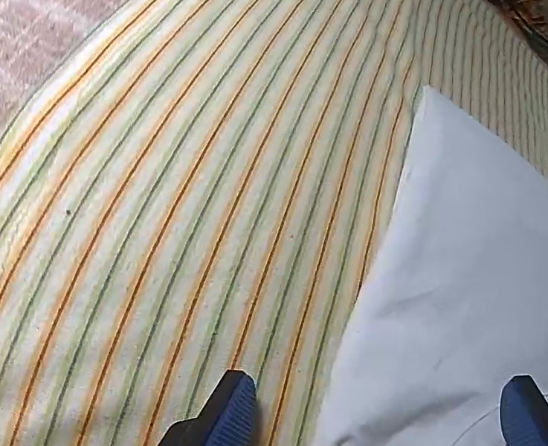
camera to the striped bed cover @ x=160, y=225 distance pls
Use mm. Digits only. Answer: 143
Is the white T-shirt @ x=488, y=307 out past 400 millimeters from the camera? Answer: No
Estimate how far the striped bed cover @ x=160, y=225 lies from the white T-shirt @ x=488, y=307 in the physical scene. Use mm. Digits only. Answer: 140
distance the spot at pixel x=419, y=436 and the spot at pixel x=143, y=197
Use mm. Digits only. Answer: 123
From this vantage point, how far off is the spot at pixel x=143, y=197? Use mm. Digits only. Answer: 143
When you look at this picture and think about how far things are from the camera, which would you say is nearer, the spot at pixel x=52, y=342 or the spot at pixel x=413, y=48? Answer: spot at pixel x=52, y=342
